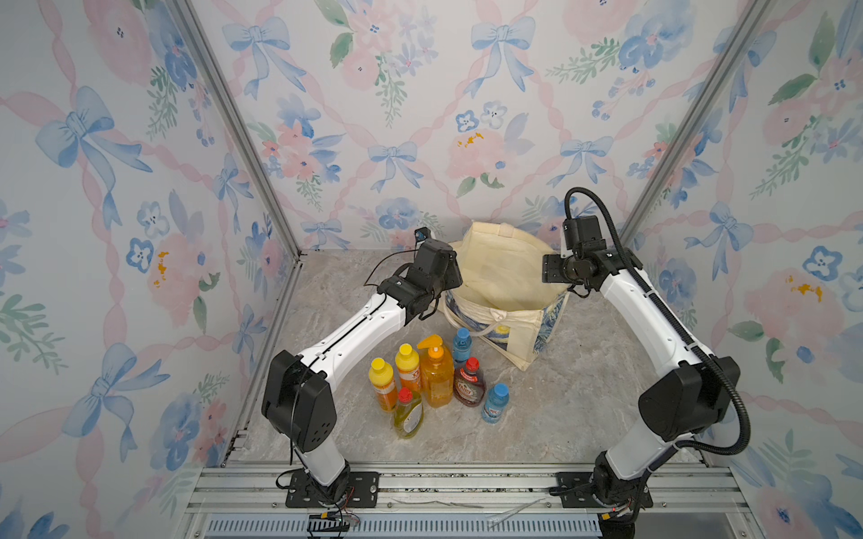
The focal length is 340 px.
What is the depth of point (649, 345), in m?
0.512
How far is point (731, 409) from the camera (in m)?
0.779
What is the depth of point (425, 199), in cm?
110.7
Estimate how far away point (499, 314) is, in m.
0.748
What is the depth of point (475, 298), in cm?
110.0
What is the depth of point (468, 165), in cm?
101.6
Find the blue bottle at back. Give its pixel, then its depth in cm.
(462, 345), 85.9 cm
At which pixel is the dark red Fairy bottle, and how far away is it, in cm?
(469, 386), 80.3 cm
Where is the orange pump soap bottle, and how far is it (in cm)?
(437, 367), 79.1 cm
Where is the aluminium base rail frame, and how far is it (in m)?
(711, 492), 0.775 m
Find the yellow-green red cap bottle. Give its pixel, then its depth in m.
(409, 415), 0.750 m
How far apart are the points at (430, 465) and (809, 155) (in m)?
0.996
